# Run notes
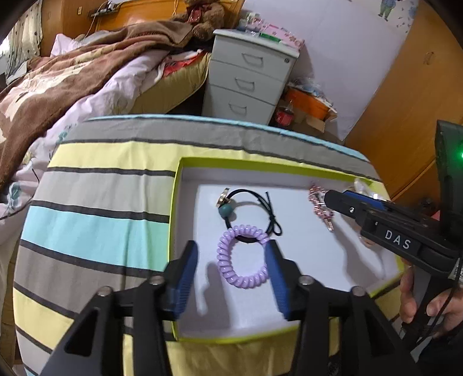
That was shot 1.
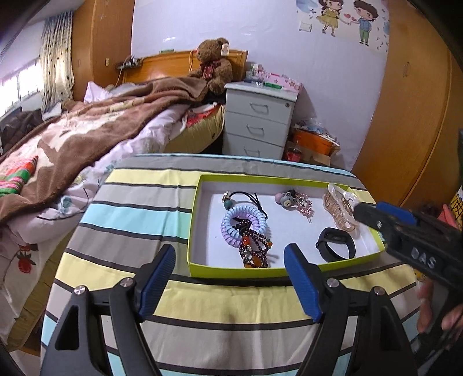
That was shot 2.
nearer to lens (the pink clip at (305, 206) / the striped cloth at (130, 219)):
striped cloth
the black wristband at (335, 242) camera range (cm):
22.7
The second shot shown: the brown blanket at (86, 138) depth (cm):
48.7
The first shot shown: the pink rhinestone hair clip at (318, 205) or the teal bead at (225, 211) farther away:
pink rhinestone hair clip
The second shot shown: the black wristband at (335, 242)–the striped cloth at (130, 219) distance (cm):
30.5
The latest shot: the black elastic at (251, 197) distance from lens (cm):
26.9
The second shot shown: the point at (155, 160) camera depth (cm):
34.9
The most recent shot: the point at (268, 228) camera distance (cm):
24.0
